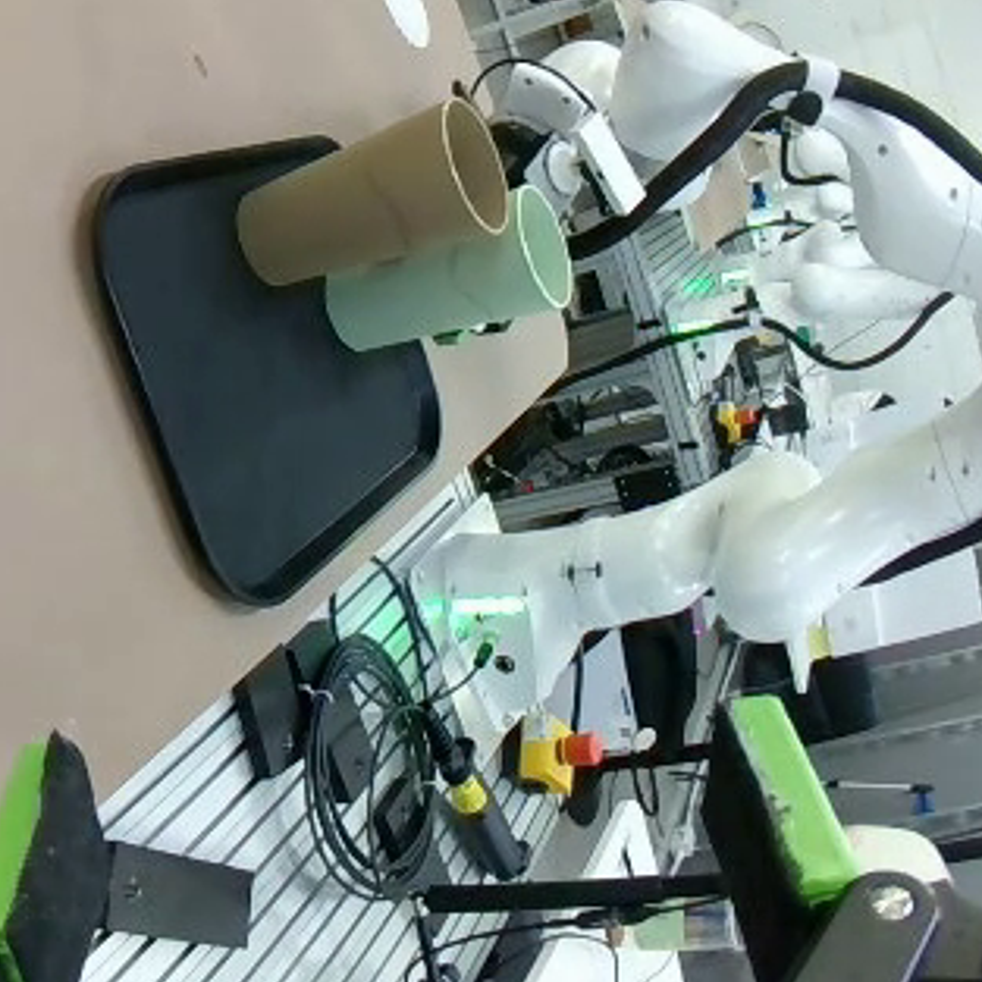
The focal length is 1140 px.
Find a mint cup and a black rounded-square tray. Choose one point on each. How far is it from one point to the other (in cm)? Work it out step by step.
Mint cup: at (447, 290), depth ≈ 75.3 cm
Black rounded-square tray: at (287, 437), depth ≈ 72.0 cm
Gap in the image plane ≈ 14.4 cm
Depth gap = 75.3 - 72.0 = 3.3 cm
Straight-line distance = sqrt(gap in the image plane^2 + depth gap^2) = sqrt(14.4^2 + 3.3^2) = 14.8 cm
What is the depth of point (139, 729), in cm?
55.0
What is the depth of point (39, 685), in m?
0.503
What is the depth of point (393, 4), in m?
1.050
